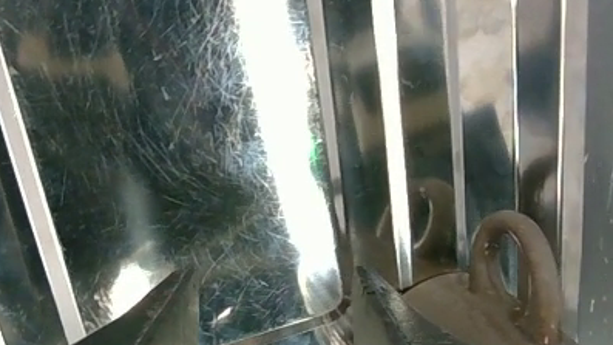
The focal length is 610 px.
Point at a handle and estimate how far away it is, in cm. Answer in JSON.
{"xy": [536, 307], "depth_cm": 16.9}
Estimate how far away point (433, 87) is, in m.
0.187
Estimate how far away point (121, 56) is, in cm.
15.5
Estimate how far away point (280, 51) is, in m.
0.168
